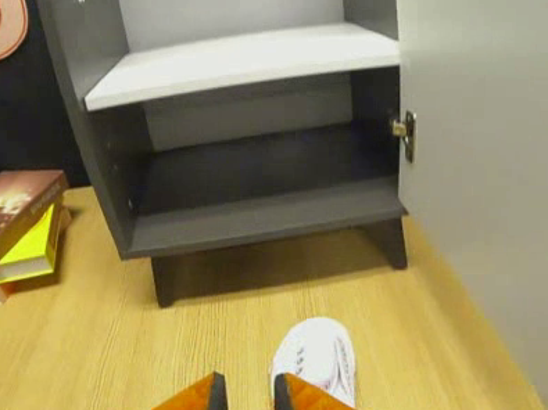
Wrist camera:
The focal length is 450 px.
From where the camera stands, is the spot at pixel (4, 335) or the spot at pixel (541, 25) closer?
Answer:
The spot at pixel (541, 25) is in front.
So how far away from us is the spot at pixel (268, 308) in this picture?
Answer:
I'd say 56.5 cm.
Please report the distance between the lens and the spot at pixel (437, 190).
Answer:
The depth is 43.1 cm.
